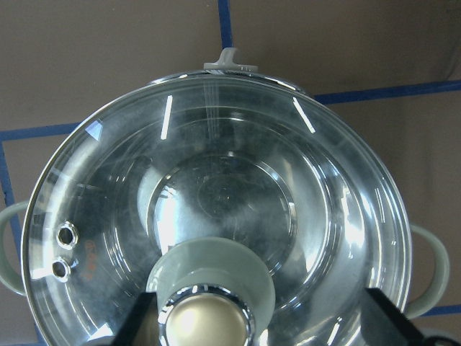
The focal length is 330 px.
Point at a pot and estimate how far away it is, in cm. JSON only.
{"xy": [213, 183], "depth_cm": 25.2}
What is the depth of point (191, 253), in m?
0.169
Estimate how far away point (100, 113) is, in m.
0.189
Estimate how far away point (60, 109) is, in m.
0.323
